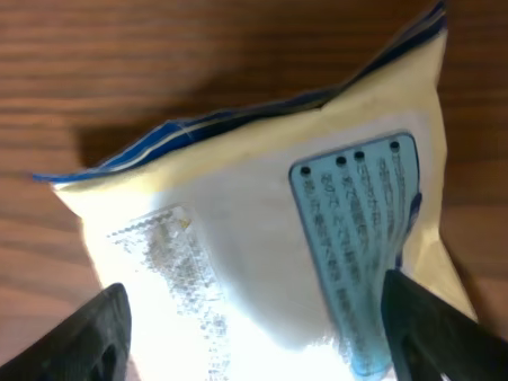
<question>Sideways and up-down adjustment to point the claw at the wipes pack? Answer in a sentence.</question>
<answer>Aiming the tool tip at the wipes pack without moving forward requires 0.1 inches to the right and 0.8 inches up.</answer>
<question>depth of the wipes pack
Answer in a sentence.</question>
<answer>The wipes pack has a depth from the camera of 4.0 inches.</answer>
